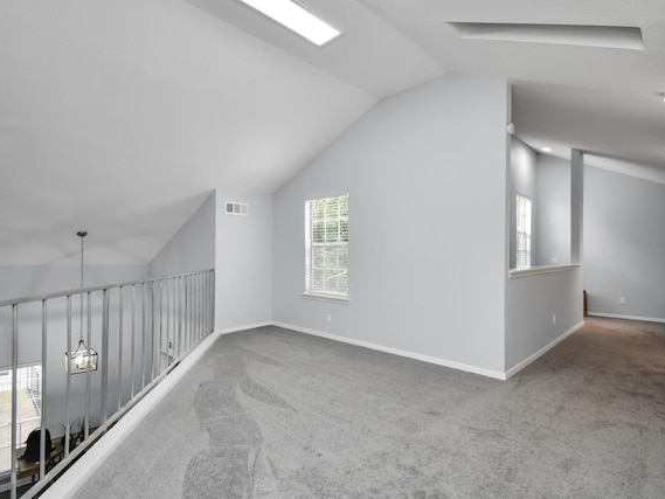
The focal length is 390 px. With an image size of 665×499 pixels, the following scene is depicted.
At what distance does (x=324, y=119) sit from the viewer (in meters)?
4.78

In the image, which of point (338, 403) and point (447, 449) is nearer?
point (447, 449)

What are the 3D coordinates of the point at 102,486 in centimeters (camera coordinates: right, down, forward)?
(-117, 121, 200)

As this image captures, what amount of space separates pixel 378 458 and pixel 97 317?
6065mm

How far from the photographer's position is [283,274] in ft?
19.5

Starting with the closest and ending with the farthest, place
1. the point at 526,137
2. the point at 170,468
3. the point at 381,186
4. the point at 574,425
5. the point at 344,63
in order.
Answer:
1. the point at 170,468
2. the point at 574,425
3. the point at 344,63
4. the point at 381,186
5. the point at 526,137

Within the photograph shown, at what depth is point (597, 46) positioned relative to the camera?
7.78 feet

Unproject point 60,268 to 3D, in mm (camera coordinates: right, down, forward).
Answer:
(-4138, 285, 5965)

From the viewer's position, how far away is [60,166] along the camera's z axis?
3900 millimetres

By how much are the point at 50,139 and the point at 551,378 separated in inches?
201

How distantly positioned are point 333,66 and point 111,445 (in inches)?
141

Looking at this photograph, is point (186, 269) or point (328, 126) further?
point (186, 269)

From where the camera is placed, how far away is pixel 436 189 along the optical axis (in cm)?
411

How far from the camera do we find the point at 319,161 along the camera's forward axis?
5485mm

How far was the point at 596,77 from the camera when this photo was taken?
2891 mm

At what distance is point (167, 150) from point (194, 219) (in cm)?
173

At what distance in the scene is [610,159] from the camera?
228 inches

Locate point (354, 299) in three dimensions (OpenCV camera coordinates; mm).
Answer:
(289, 644, 4940)

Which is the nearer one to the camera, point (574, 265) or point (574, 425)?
point (574, 425)

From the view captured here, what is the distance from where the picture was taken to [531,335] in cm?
412

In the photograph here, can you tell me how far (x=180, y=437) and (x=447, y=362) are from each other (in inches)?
103

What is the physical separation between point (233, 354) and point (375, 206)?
2.42 meters

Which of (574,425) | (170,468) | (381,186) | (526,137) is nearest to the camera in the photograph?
(170,468)
